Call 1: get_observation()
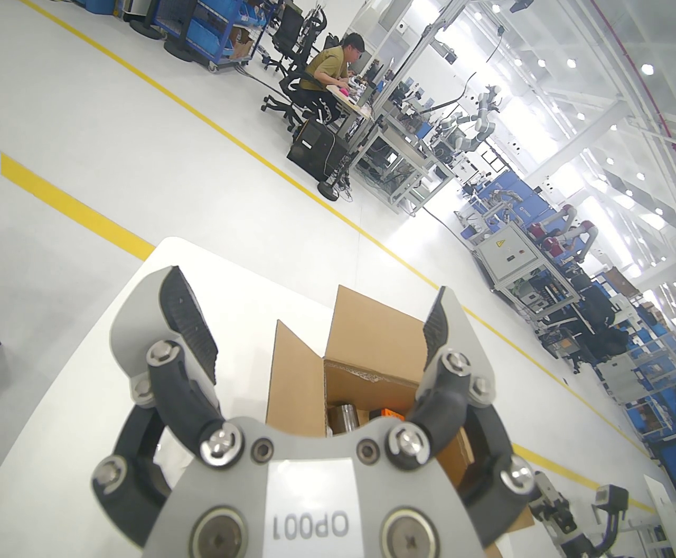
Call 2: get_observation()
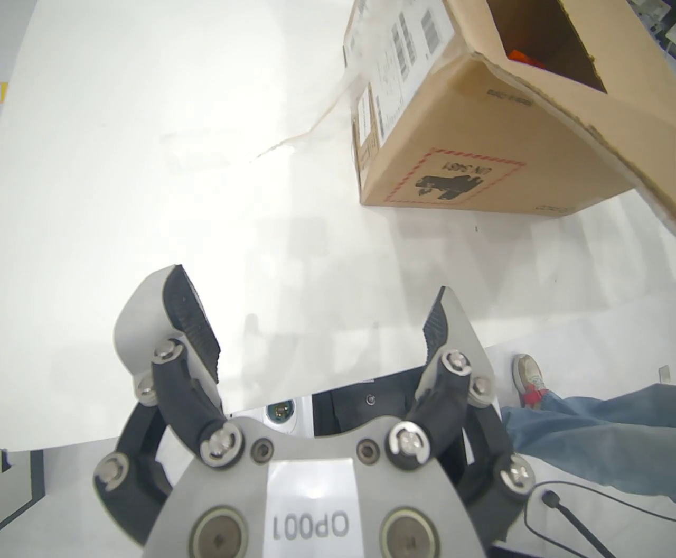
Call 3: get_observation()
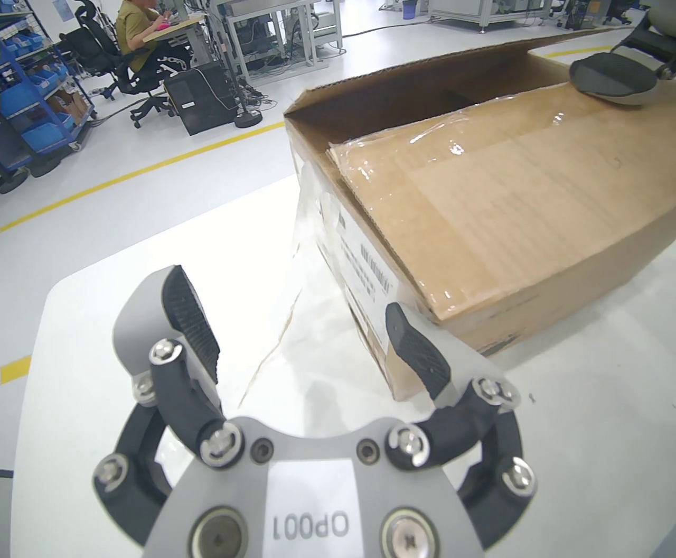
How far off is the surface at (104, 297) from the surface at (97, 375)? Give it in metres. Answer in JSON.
{"value_m": 0.13}

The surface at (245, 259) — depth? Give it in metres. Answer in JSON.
{"value_m": 0.37}

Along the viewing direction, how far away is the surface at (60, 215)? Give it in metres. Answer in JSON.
{"value_m": 1.79}

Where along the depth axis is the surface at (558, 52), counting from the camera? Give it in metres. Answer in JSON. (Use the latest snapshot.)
{"value_m": 2.33}

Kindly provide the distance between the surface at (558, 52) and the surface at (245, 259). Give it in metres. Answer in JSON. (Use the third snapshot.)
{"value_m": 4.02}

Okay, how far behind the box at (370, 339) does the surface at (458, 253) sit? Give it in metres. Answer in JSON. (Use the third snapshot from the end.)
{"value_m": 3.93}

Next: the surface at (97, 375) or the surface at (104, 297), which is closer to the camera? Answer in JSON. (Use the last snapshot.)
{"value": "surface at (97, 375)"}

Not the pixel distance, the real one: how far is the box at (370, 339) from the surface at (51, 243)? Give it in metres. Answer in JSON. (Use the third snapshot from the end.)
{"value_m": 1.28}

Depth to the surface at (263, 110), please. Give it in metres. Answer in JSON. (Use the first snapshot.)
{"value_m": 3.00}

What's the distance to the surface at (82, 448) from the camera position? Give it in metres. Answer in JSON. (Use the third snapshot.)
{"value_m": 0.24}

